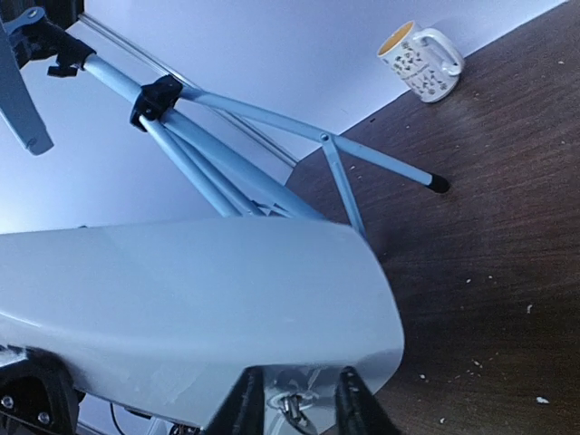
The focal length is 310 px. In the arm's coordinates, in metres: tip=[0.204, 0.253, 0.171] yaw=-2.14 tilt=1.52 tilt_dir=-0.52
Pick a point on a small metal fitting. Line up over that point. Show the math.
Small metal fitting: pixel (290, 410)
Where the gripper would land: (299, 380)
Error right in the picture ≈ -0.018 m
Error up in the picture ≈ -0.002 m
Picture right, in the arm's axes = (cos(yaw), sin(yaw)) = (cos(-2.14), sin(-2.14)) = (-0.539, -0.842)
Picture up, in the arm's axes = (-sin(yaw), cos(yaw)) = (0.842, -0.539)
Move = error right × picture right + error up × picture up = -0.018 × (-0.539, -0.842) + (-0.002) × (0.842, -0.539) = (0.008, 0.016) m
Target = tip + move = (0.204, 0.253) + (0.008, 0.016) = (0.212, 0.269) m
Length of the move = √(0.008² + 0.016²) = 0.018 m
Already lined up (within 0.02 m)? 0.018 < 0.02, so yes
